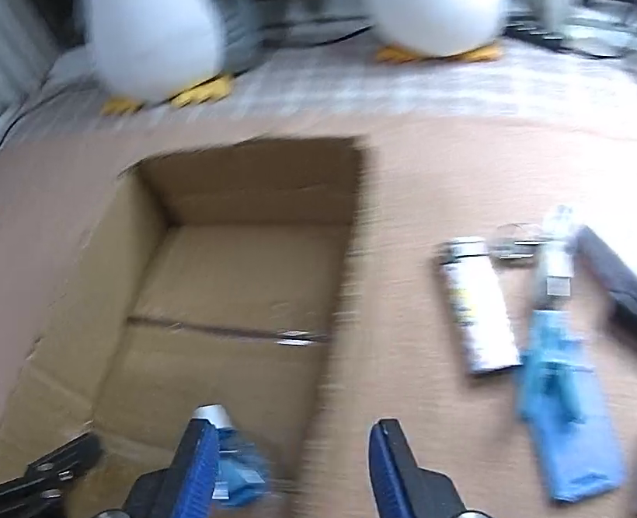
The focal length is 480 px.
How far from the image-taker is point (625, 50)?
1.158ft

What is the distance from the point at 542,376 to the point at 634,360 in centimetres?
6.1

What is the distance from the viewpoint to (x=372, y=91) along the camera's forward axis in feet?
1.264

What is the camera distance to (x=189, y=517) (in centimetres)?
7.9

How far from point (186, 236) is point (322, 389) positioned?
0.150 metres

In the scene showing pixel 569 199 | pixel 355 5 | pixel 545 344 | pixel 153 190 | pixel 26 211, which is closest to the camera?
pixel 545 344

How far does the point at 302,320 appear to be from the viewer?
0.854 ft

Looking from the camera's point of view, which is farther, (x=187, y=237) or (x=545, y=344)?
(x=187, y=237)

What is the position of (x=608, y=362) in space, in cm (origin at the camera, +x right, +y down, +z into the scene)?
(15.0, 4.9, 21.1)

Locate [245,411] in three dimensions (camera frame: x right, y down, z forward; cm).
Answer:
(-3.7, 7.9, 23.7)

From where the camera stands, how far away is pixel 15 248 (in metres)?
0.386

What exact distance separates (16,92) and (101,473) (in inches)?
24.88

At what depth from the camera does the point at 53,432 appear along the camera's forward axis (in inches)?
9.08

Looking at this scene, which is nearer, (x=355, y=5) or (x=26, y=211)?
(x=26, y=211)

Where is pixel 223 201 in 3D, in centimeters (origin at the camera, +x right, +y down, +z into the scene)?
(-6.2, -3.8, 30.8)

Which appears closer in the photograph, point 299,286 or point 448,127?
point 299,286

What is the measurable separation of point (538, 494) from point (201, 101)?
1.379 ft

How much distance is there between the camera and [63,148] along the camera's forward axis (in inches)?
18.48

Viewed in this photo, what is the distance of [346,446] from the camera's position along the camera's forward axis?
220mm

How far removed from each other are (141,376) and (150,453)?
0.050m

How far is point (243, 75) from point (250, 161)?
0.709 ft

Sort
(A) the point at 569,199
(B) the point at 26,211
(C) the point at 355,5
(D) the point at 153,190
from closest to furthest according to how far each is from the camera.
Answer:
(A) the point at 569,199 → (D) the point at 153,190 → (B) the point at 26,211 → (C) the point at 355,5

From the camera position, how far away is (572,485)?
0.179 metres
